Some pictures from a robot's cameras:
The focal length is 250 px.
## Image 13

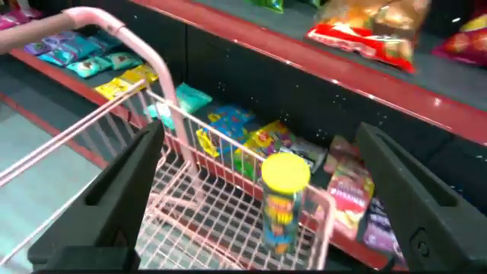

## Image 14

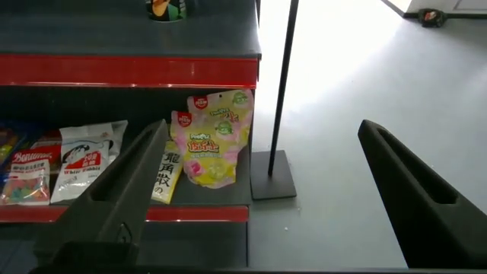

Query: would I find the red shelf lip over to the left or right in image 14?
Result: Left.
